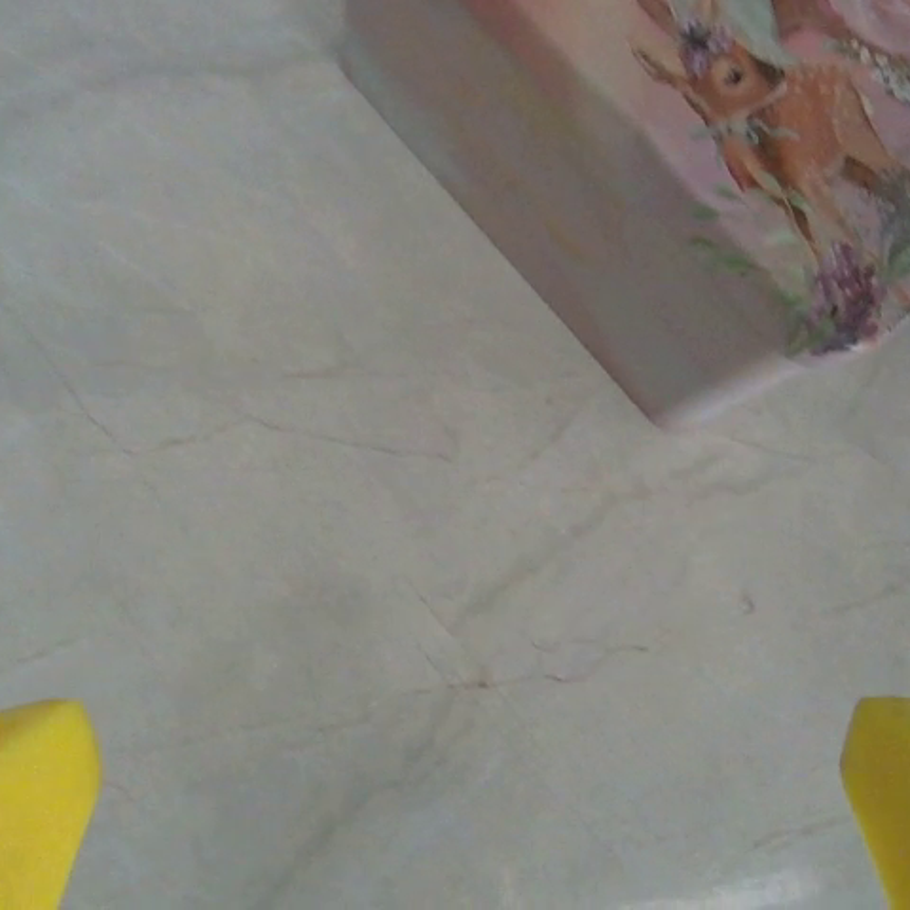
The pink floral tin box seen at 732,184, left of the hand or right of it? right
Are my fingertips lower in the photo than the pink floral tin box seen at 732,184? yep
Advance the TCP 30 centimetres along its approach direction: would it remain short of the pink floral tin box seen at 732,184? nope
